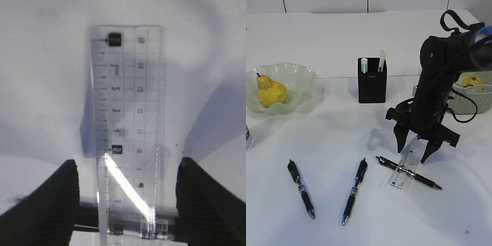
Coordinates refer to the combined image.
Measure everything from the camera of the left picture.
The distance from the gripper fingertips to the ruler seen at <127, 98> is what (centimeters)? 3.3 cm
